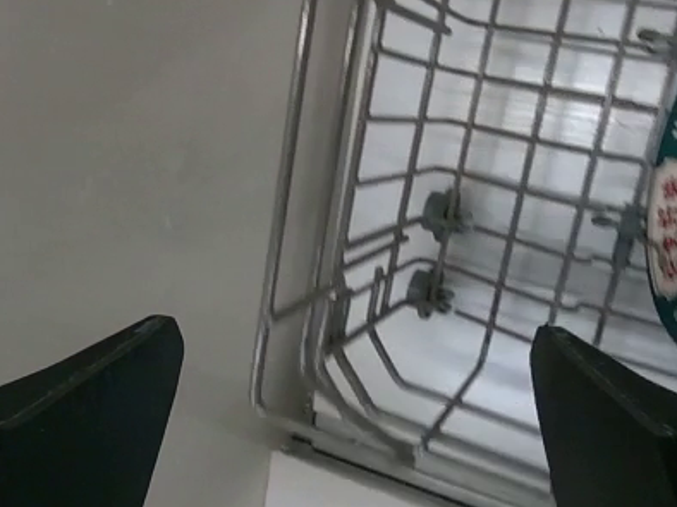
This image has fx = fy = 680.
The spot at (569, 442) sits 12 centimetres from the camera.
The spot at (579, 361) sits 11 centimetres from the camera.
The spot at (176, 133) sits 36 centimetres from the camera.
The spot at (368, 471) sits 52 centimetres from the camera.
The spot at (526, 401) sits 45 centimetres from the camera.
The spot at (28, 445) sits 9 centimetres from the camera.
